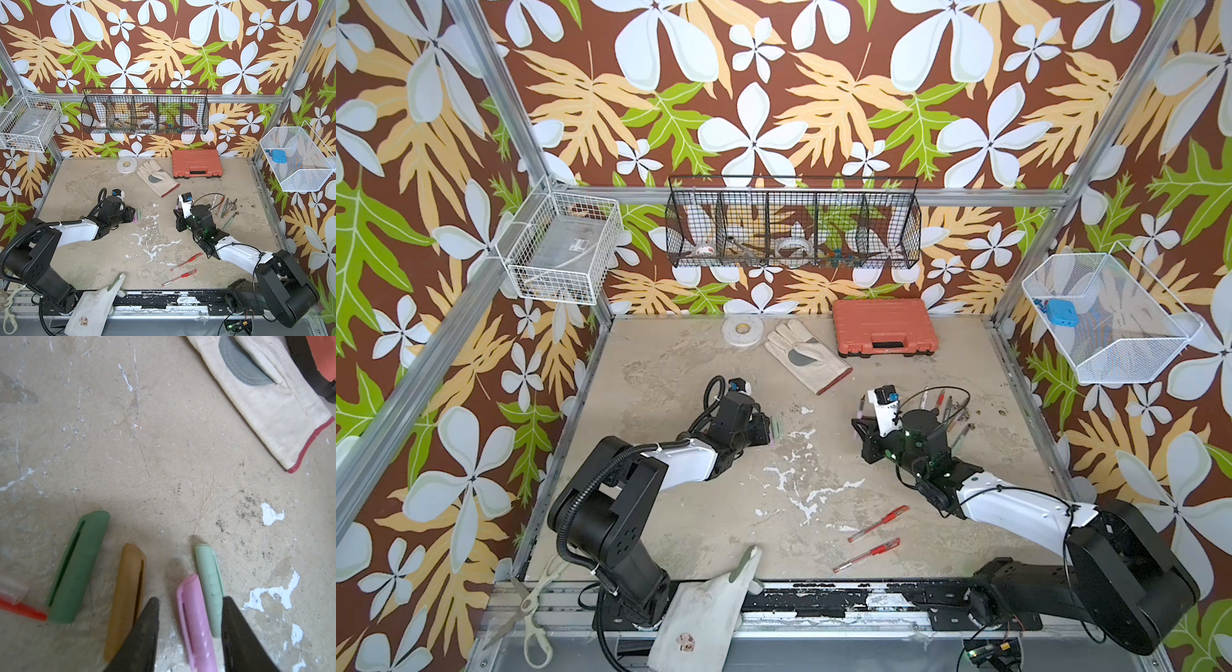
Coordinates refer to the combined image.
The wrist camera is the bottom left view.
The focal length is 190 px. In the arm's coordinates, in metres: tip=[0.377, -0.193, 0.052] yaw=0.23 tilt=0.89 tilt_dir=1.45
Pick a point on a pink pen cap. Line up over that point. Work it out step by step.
Pink pen cap: at (195, 623)
Spot straight below the gripper: (169, 600)
Error right in the image ~ 0.015 m
Error up in the image ~ -0.013 m
Image right, in the arm's axes = (cos(yaw), sin(yaw)) = (cos(0.23), sin(0.23)) = (0.974, 0.228)
Image up, in the arm's axes = (-sin(yaw), cos(yaw)) = (-0.228, 0.974)
Move = error right * image right + error up * image up = 0.015 * (0.974, 0.228) + (-0.013) * (-0.228, 0.974) = (0.018, -0.009) m
Goal = tip + move = (0.377, -0.193) + (0.018, -0.009) = (0.395, -0.202) m
Length of the move = sqrt(0.018**2 + (-0.009)**2) = 0.02012 m
Lined up before the move (within 0.02 m)? 0.02012 >= 0.02, so no
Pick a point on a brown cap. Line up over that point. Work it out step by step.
Brown cap: at (126, 598)
Spot straight below the gripper: (169, 600)
Error right in the image ~ -0.029 m
Error up in the image ~ 0.003 m
Image right, in the arm's axes = (cos(yaw), sin(yaw)) = (cos(0.23), sin(0.23)) = (0.974, 0.228)
Image up, in the arm's axes = (-sin(yaw), cos(yaw)) = (-0.228, 0.974)
Move = error right * image right + error up * image up = -0.029 * (0.974, 0.228) + 0.003 * (-0.228, 0.974) = (-0.029, -0.004) m
Goal = tip + move = (0.377, -0.193) + (-0.029, -0.004) = (0.348, -0.197) m
Length of the move = sqrt((-0.029)**2 + (-0.004)**2) = 0.029 m
Lined up before the move (within 0.02 m)? 0.029 >= 0.02, so no
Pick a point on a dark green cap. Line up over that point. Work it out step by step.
Dark green cap: at (77, 566)
Spot straight below the gripper: (169, 600)
Error right in the image ~ -0.056 m
Error up in the image ~ 0.018 m
Image right, in the arm's axes = (cos(yaw), sin(yaw)) = (cos(0.23), sin(0.23)) = (0.974, 0.228)
Image up, in the arm's axes = (-sin(yaw), cos(yaw)) = (-0.228, 0.974)
Move = error right * image right + error up * image up = -0.056 * (0.974, 0.228) + 0.018 * (-0.228, 0.974) = (-0.059, 0.005) m
Goal = tip + move = (0.377, -0.193) + (-0.059, 0.005) = (0.318, -0.188) m
Length of the move = sqrt((-0.059)**2 + 0.005**2) = 0.059 m
Lined up before the move (within 0.02 m)? 0.059 >= 0.02, so no
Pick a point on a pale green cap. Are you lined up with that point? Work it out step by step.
Pale green cap: at (209, 583)
Spot straight below the gripper: (169, 600)
Error right in the image ~ 0.025 m
Error up in the image ~ 0.010 m
Image right, in the arm's axes = (cos(yaw), sin(yaw)) = (cos(0.23), sin(0.23)) = (0.974, 0.228)
Image up, in the arm's axes = (-sin(yaw), cos(yaw)) = (-0.228, 0.974)
Move = error right * image right + error up * image up = 0.025 * (0.974, 0.228) + 0.010 * (-0.228, 0.974) = (0.022, 0.015) m
Goal = tip + move = (0.377, -0.193) + (0.022, 0.015) = (0.399, -0.178) m
Length of the move = sqrt(0.022**2 + 0.015**2) = 0.027 m
Lined up (within 0.02 m)? 0.027 >= 0.02, so no
